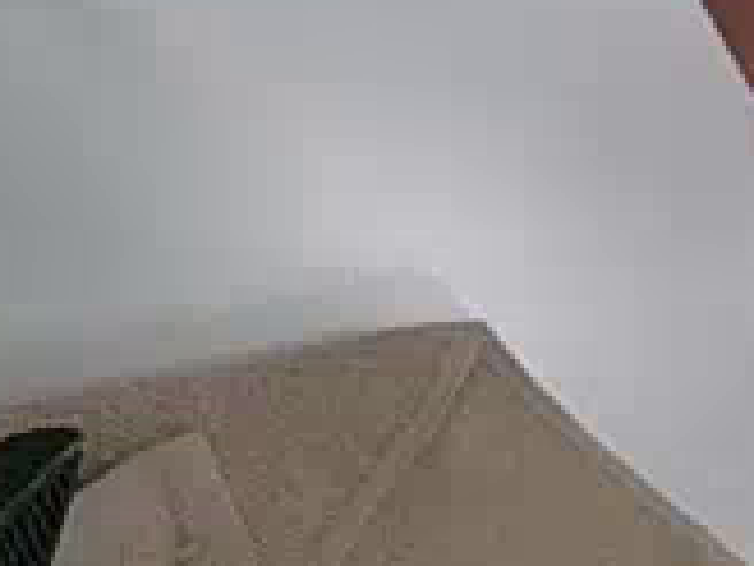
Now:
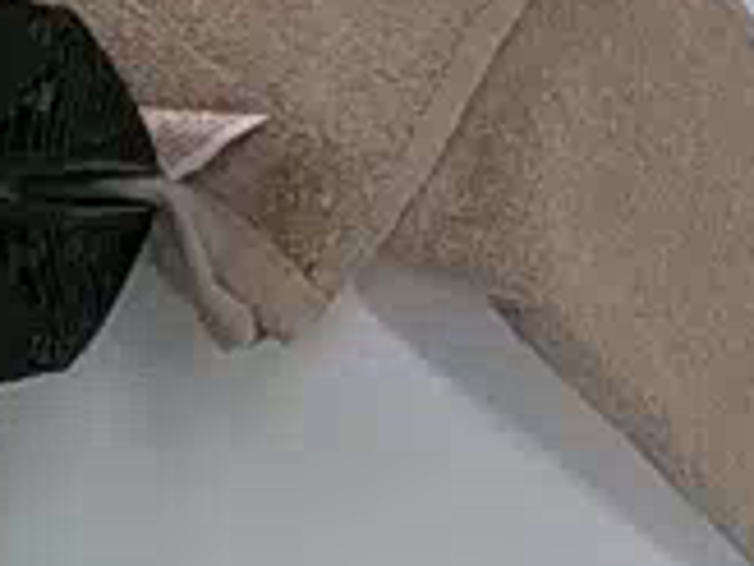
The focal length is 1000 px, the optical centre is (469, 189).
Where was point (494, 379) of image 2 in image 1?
out of view
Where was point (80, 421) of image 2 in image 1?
out of view
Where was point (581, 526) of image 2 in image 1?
out of view
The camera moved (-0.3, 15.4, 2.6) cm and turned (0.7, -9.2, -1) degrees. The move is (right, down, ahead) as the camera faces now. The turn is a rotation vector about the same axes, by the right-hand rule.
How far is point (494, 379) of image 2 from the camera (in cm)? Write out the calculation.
Match in image 1: out of view, so can't triangulate
Depth ~ 25.2 cm
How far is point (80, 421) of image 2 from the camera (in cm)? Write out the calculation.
Match in image 1: out of view, so can't triangulate
Depth ~ 18.7 cm
